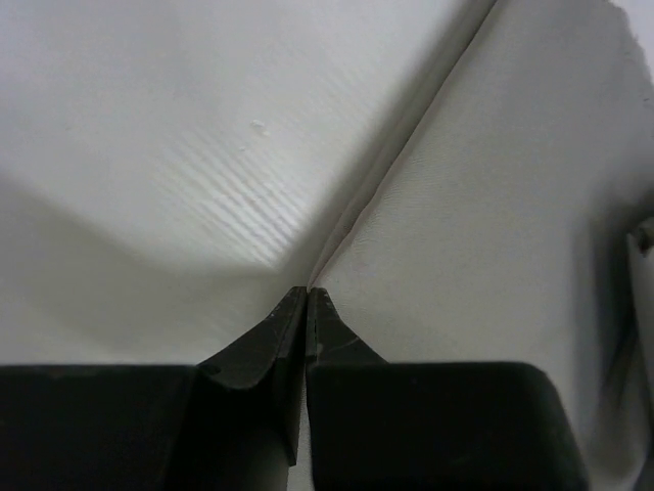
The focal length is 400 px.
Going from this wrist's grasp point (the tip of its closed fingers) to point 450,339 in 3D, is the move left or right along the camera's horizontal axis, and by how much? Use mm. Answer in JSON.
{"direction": "right", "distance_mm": 67}

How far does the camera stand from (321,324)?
10.3cm

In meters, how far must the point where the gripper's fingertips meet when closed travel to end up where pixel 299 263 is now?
0.021

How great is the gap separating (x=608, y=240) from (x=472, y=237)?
0.105 meters

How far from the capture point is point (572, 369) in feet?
0.806

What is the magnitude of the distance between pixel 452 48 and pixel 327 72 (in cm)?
6.6

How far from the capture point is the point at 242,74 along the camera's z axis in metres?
0.145

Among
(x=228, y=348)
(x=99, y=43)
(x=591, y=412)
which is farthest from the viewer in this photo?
(x=591, y=412)

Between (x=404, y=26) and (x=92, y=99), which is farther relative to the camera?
(x=404, y=26)

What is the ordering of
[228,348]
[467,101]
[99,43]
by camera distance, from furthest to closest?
[467,101], [99,43], [228,348]

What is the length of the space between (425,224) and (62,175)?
0.469 feet

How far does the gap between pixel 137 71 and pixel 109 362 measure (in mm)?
99

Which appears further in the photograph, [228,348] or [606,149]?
[606,149]

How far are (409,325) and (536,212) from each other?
0.097m

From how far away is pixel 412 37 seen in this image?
0.178 meters

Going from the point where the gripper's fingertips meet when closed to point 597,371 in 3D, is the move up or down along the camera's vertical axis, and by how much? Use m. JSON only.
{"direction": "down", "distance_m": 0.061}

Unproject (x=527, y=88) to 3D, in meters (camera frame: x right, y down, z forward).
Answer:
(0.099, -0.082, 0.199)

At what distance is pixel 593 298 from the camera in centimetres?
24.2

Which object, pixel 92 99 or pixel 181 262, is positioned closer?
pixel 92 99

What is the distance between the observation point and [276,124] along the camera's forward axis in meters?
0.154

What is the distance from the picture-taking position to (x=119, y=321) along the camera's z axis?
13.8cm

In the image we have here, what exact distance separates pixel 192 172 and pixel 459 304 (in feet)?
0.463

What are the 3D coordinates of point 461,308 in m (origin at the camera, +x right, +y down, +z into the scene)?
(0.067, 0.029, 0.204)

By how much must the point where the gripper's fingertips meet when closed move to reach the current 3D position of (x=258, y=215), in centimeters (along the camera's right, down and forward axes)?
(-2.2, -3.0, 0.7)

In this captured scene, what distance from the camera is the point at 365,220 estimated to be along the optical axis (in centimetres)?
17.3

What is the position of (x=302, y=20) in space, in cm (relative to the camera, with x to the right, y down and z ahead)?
(-1.0, -8.9, 15.3)

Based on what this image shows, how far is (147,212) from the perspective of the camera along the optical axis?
0.137 meters
